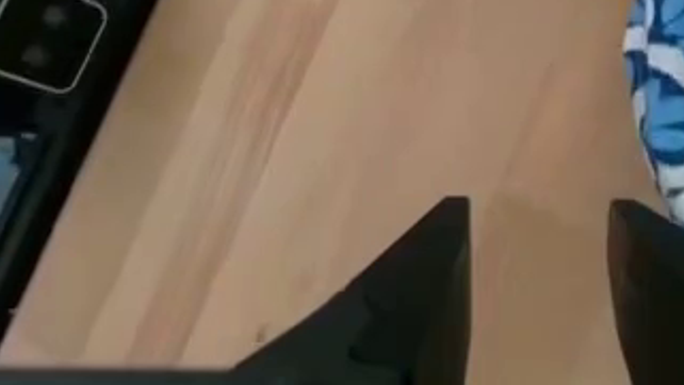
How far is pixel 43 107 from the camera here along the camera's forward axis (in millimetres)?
330

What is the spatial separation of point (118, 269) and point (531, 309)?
178mm

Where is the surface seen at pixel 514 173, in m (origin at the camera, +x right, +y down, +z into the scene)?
(0.061, -0.007, 0.235)

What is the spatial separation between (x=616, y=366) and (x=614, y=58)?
0.10 metres

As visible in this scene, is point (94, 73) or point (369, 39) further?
point (94, 73)

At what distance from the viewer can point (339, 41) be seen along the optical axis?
0.910 feet

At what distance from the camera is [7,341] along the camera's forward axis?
335mm

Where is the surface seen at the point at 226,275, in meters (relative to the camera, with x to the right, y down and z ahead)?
(-0.044, 0.032, 0.286)

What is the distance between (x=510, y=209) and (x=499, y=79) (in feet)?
0.16

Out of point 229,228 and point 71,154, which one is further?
point 71,154

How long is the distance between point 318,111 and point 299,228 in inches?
1.84

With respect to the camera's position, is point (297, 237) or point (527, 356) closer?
point (527, 356)

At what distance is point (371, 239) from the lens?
0.846 ft

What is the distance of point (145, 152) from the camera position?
31.5cm

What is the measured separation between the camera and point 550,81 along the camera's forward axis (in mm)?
233

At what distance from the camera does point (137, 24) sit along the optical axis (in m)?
0.33

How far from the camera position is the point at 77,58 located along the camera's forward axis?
1.038 feet

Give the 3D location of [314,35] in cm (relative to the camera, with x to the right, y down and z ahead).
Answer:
(-1.1, -6.5, 28.4)

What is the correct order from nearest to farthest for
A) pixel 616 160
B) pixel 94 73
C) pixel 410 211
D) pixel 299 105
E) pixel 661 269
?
pixel 661 269 < pixel 616 160 < pixel 410 211 < pixel 299 105 < pixel 94 73

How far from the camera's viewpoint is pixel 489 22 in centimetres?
24.8

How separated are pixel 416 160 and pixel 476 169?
0.02 meters

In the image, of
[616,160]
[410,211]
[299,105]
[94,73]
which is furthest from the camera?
[94,73]

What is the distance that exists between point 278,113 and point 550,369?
14.5 cm
